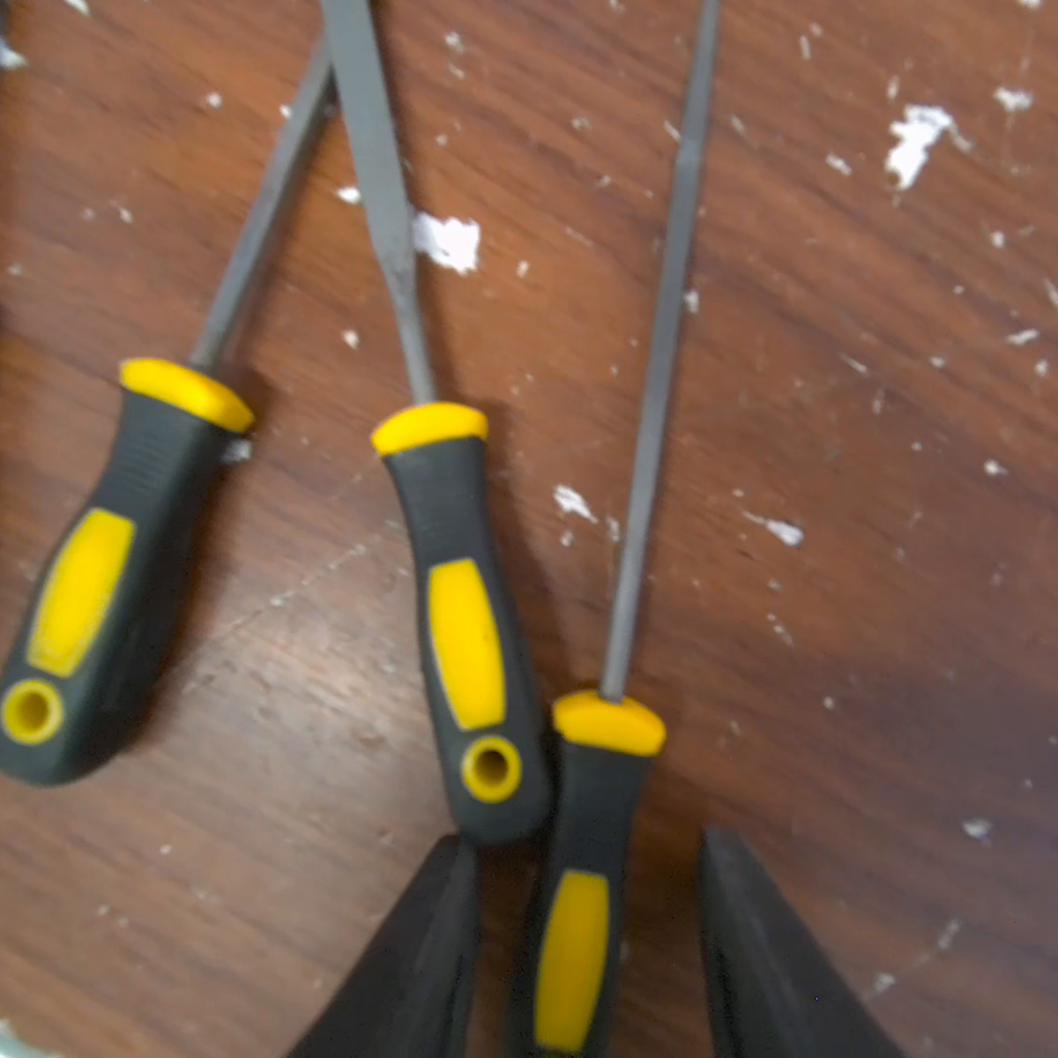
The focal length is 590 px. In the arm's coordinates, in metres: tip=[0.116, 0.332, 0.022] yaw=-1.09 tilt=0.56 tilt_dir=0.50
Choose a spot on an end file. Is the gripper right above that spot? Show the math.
End file: pixel (601, 788)
Going straight down, the gripper lands at: (566, 869)
Gap right in the picture ≈ 0.006 m
Gap up in the picture ≈ 0.013 m
Picture right, in the arm's axes = (cos(yaw), sin(yaw)) = (cos(-1.09), sin(-1.09)) = (0.462, -0.887)
Picture up, in the arm's axes = (-sin(yaw), cos(yaw)) = (0.887, 0.462)
Move = gap right * picture right + gap up * picture up = 0.006 * (0.462, -0.887) + 0.013 * (0.887, 0.462) = (0.014, 0.001) m
New position = tip + move = (0.116, 0.332) + (0.014, 0.001) = (0.130, 0.333) m
Length of the move = sqrt(0.014^2 + 0.001^2) = 0.014 m
Lined up (within 0.02 m)? 0.014 < 0.02, so yes
